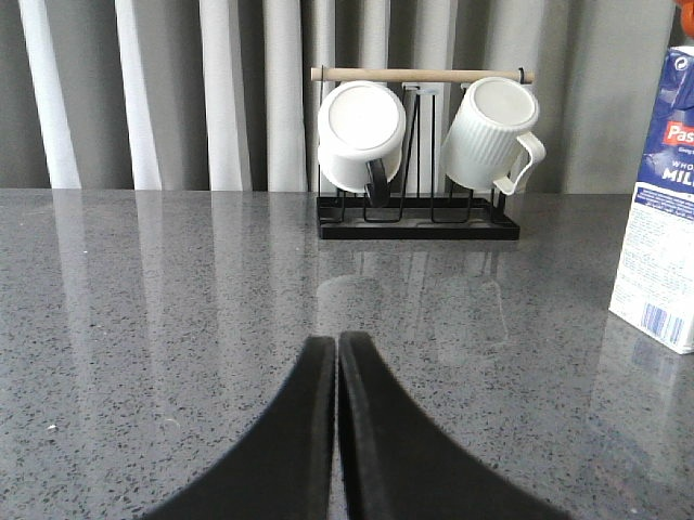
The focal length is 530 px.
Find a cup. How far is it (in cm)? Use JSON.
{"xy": [497, 114], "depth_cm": 52.8}
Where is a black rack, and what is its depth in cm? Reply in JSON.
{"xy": [461, 216], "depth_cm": 67.0}
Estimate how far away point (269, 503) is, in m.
0.061
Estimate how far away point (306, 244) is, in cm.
56.3
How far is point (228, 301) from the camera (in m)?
0.431
